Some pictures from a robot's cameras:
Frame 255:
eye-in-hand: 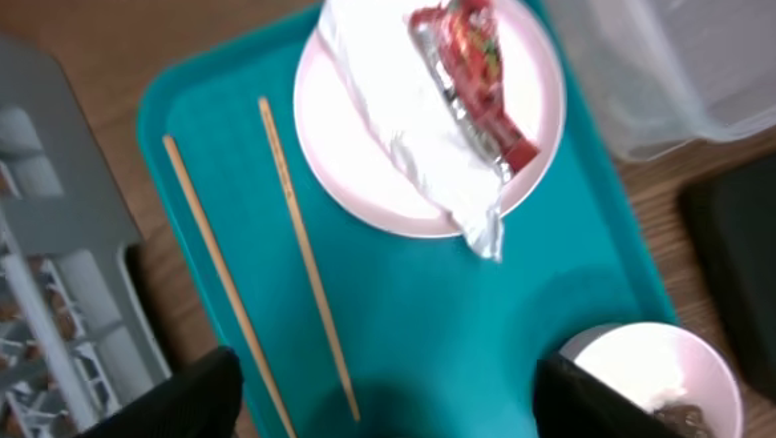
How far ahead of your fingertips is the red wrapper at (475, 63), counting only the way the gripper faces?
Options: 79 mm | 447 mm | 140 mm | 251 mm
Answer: 251 mm
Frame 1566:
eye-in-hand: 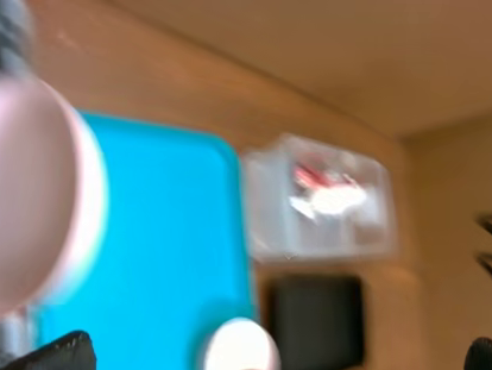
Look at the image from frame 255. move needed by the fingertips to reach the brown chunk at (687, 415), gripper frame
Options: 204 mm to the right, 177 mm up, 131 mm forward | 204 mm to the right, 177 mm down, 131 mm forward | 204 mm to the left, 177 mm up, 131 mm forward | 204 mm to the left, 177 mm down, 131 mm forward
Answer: 204 mm to the right, 177 mm down, 131 mm forward
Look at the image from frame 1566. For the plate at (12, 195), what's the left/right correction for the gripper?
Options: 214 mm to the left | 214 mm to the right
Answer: 214 mm to the left
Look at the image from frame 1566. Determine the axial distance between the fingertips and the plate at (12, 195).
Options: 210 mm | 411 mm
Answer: 210 mm
